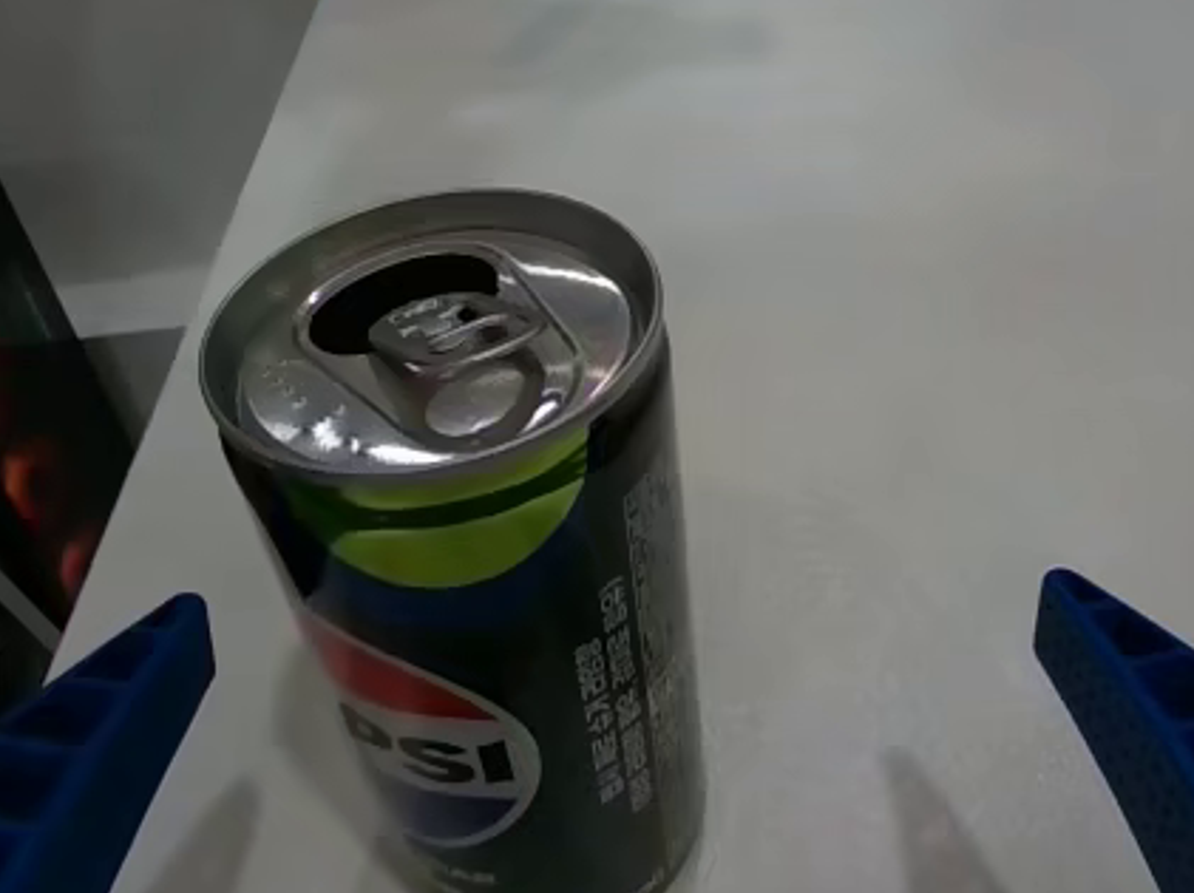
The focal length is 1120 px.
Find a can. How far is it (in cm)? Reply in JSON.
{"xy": [466, 472], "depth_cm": 10.6}
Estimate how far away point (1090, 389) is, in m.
0.25
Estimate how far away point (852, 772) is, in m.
0.18
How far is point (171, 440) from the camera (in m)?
0.27
